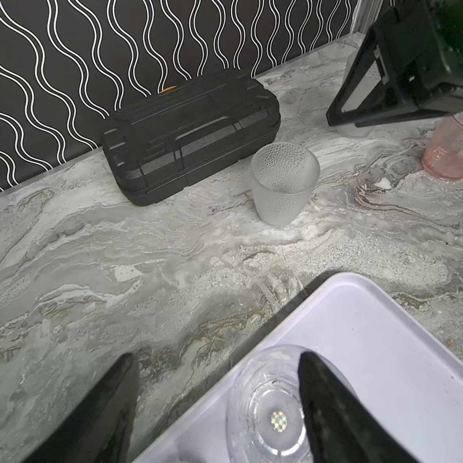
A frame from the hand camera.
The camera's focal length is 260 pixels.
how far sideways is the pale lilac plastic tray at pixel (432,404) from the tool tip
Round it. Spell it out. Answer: Eighteen centimetres right.
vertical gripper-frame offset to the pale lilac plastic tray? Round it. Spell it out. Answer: Fifteen centimetres down.
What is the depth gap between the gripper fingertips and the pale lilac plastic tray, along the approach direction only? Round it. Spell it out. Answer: Seven centimetres.
